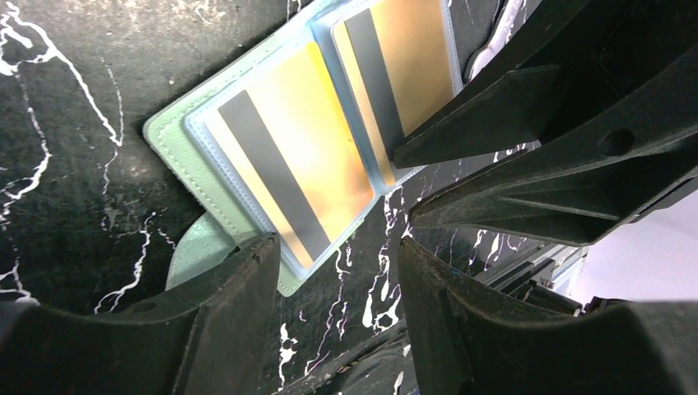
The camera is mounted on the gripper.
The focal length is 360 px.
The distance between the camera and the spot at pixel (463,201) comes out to 0.141 m.
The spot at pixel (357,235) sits 0.205 m from the camera.
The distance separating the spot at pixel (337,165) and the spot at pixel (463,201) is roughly 0.056 m.
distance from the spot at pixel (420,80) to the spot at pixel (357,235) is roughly 0.090 m
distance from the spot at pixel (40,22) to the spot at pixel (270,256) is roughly 0.094 m
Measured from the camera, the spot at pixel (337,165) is 0.160 m away.
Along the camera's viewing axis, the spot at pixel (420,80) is 0.172 m out.
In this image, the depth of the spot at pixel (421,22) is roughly 0.160 m.
